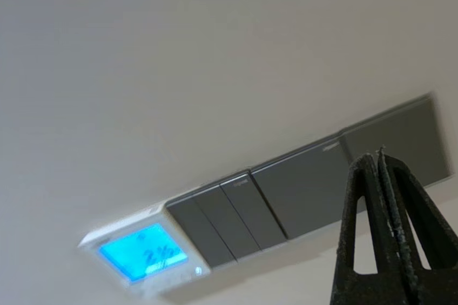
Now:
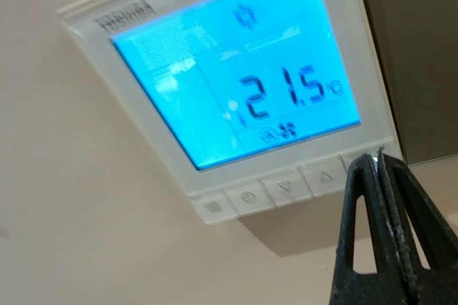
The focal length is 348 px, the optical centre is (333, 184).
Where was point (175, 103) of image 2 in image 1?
[122, 262]
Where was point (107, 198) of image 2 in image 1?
[96, 292]
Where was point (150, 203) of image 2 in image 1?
[115, 291]
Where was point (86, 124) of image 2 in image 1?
[87, 267]
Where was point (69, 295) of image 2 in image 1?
out of view
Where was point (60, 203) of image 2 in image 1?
[74, 297]
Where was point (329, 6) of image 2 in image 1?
[167, 231]
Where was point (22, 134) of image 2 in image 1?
[60, 274]
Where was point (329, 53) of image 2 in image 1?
[171, 242]
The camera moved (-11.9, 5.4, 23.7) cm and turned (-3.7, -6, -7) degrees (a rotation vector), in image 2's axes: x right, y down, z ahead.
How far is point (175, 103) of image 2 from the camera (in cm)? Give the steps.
In image 1: (122, 262)
Lens distortion: small
Without the rotation = (122, 262) rotated by (3.7, 6, 7) degrees = (165, 213)
Shift in y = 213 - 103 = 110 px
Pixels from centre = 213 - 184 = 29 px
Depth = (focal length · move down - pixels from centre · move ahead) / shift = (348 · 5.4 - 29 · 23.7) / 110 = (1879.2 - 687.3) / 110 = 1191.9 / 110 = 10.8 cm
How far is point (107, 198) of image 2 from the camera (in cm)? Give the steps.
In image 1: (96, 292)
Lens distortion: small
Without the rotation = (96, 292) rotated by (3.7, 6, 7) degrees = (140, 237)
Shift in y = 237 - 198 = 39 px
Pixels from centre = 237 - 184 = 53 px
Depth = (focal length · move down - pixels from centre · move ahead) / shift = (348 · 5.4 - 53 · 23.7) / 39 = (1879.2 - 1256.1) / 39 = 623.1 / 39 = 16.0 cm
